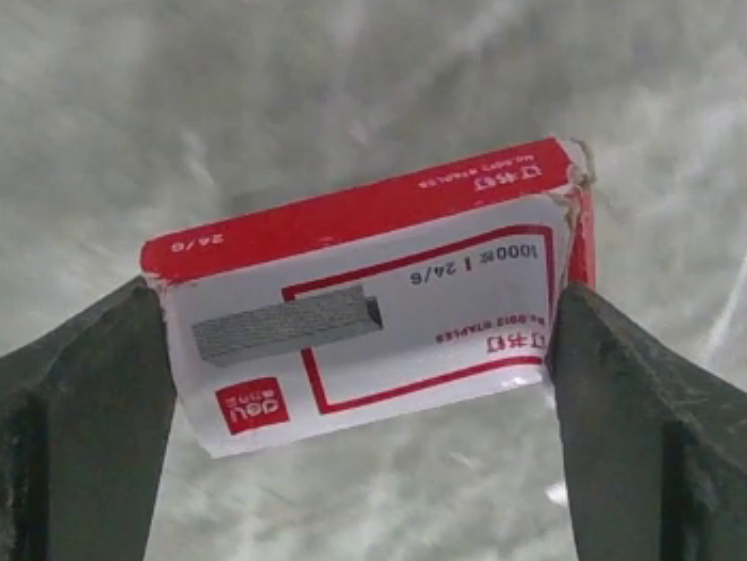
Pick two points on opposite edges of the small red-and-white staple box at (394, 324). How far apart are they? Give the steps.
Real size ≈ 3.8 cm
Edge pixels: (359, 187), (416, 410)
Apparent size = √((416 - 359)² + (410 - 187)²) = 230 px
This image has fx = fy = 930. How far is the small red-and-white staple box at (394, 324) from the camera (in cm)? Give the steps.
Depth = focal length · real size / apparent size = 930 · 3.8 / 230 = 15.4 cm
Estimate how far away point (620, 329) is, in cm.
11.4
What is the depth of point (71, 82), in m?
0.157
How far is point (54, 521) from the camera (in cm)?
9.2
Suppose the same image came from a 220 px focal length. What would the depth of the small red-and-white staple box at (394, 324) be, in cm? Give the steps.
Depth = focal length · real size / apparent size = 220 · 3.8 / 230 = 3.6 cm
